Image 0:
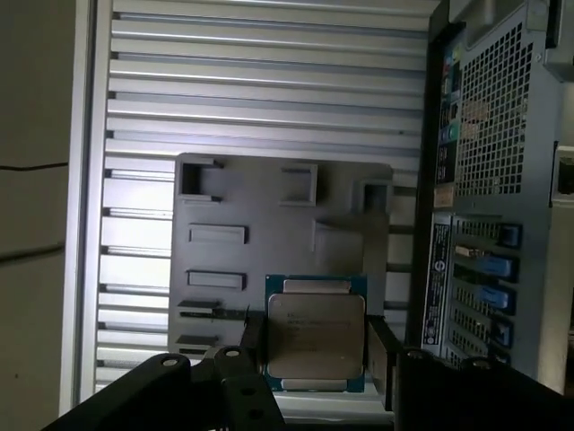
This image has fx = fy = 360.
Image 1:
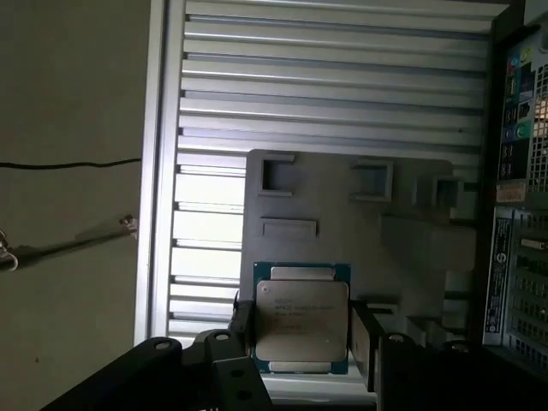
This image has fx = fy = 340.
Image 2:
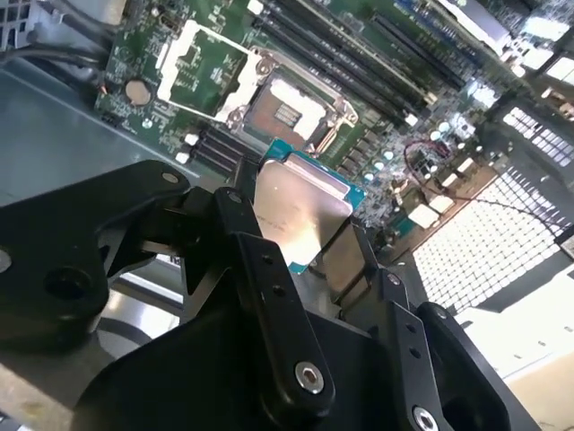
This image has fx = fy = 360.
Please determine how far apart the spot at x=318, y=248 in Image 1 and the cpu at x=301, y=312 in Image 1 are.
8.0 inches

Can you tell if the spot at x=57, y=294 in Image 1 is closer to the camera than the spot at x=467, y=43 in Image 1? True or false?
false

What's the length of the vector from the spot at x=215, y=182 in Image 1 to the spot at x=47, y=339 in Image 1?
50.2 inches

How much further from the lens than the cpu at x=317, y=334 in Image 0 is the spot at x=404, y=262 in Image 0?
8.2 inches

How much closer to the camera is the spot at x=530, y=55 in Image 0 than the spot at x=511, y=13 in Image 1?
3.8 inches

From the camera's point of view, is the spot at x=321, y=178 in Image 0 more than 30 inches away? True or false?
false

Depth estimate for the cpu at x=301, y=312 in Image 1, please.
6.1 inches

